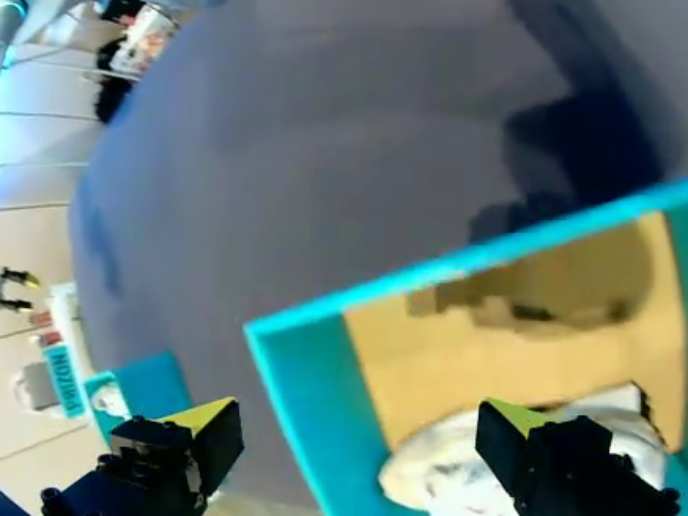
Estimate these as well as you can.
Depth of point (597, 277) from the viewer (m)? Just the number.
0.238
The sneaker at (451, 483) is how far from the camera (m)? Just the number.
0.233
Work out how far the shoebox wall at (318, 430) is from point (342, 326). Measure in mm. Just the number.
122
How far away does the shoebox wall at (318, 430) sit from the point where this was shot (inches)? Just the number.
10.6
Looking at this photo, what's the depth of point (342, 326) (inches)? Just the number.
14.2
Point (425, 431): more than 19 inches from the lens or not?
No
